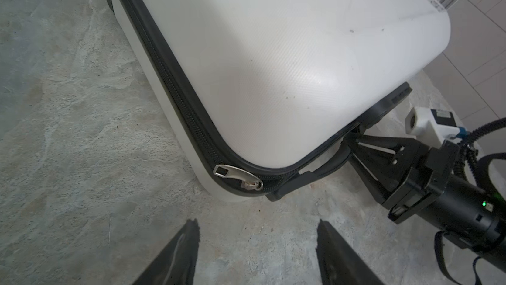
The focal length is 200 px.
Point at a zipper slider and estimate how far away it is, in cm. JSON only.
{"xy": [226, 171], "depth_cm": 13.7}
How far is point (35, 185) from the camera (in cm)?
19.7
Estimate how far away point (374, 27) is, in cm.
13.5
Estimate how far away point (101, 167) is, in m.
0.223
